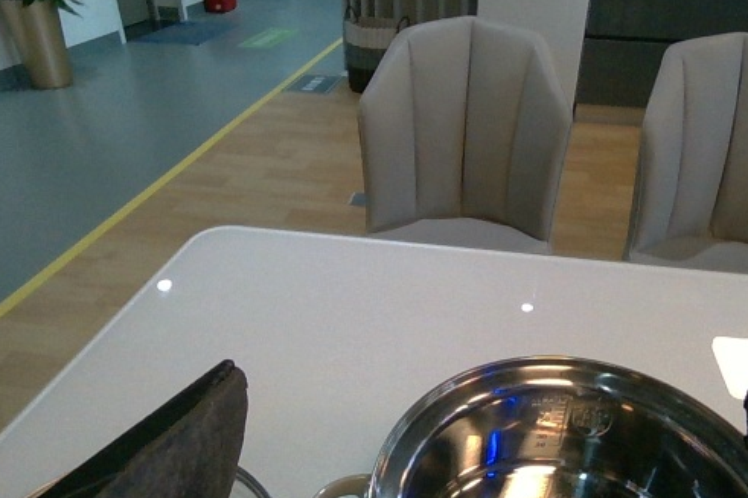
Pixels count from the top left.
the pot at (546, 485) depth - 17 inches
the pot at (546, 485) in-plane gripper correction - right 3 inches, down 11 inches
